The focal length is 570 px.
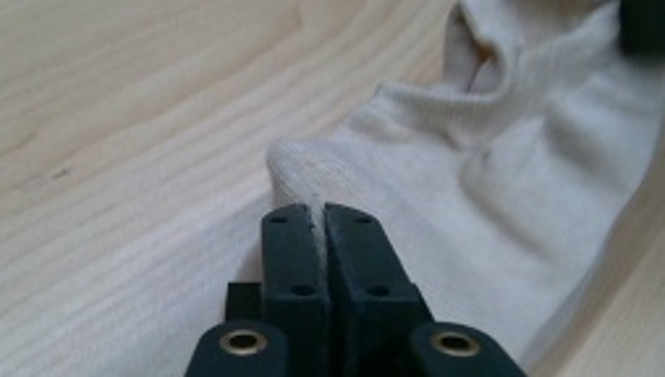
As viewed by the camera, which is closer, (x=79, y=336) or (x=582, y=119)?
(x=79, y=336)

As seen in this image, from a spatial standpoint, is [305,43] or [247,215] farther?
[305,43]

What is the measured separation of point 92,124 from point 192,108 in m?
0.037

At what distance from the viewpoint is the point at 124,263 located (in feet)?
0.539

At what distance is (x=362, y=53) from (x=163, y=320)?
15.0cm

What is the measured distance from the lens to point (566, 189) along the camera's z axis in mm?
172

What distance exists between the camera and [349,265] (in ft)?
0.282

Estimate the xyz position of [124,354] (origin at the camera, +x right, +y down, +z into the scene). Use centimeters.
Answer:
(-5.7, 4.5, 14.7)

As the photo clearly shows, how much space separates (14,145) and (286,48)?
11.7 cm

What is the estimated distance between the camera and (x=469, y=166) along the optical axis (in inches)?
6.78

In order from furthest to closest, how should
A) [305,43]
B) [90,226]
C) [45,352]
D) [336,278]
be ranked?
[305,43], [90,226], [45,352], [336,278]

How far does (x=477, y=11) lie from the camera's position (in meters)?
0.181

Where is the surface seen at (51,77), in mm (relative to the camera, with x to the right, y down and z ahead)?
(-107, -43, 206)

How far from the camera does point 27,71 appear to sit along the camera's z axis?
20.5 cm

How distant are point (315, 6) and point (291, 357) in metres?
0.220

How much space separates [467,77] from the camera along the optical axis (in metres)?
0.184

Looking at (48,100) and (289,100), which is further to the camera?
(289,100)

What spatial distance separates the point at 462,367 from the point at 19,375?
0.399 feet

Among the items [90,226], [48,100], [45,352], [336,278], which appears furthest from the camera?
[48,100]

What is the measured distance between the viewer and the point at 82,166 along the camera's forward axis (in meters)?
0.183

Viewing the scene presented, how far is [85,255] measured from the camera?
0.534 feet

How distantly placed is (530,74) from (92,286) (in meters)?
0.143

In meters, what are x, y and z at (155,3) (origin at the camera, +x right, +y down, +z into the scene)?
(-0.079, -0.082, 0.248)
